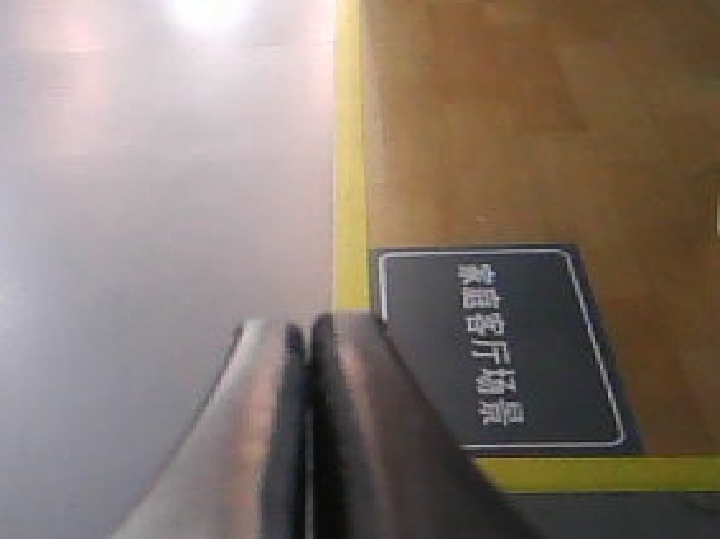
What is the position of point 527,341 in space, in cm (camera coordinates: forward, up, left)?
(166.0, -9.1, -21.5)

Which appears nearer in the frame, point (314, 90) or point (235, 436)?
point (235, 436)

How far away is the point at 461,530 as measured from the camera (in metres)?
0.084

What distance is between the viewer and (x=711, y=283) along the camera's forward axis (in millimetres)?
1749

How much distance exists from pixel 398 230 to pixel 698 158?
1.695ft

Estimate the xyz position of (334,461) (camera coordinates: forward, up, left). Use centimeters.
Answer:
(10.0, -1.5, 0.2)

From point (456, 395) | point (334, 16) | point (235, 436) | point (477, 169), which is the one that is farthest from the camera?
point (334, 16)

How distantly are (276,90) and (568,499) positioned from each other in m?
1.140

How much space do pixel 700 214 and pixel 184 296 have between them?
0.770 m

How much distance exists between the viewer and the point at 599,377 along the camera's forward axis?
1.593 metres

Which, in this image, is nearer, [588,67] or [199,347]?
[199,347]

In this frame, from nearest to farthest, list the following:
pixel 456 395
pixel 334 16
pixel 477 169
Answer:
pixel 456 395 < pixel 477 169 < pixel 334 16

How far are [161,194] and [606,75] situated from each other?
86.1cm

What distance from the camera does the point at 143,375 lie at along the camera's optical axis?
5.382 ft

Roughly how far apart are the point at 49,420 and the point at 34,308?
0.809ft

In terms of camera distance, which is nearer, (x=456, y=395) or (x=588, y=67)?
(x=456, y=395)

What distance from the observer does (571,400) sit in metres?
1.564

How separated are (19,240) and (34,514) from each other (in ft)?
1.952

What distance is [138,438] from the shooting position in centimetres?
154.2

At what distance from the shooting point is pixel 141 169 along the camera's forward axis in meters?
2.097

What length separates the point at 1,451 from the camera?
1.536m

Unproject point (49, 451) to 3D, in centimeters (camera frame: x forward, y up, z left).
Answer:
(153.2, -21.5, 37.1)

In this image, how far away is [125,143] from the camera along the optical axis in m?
2.182
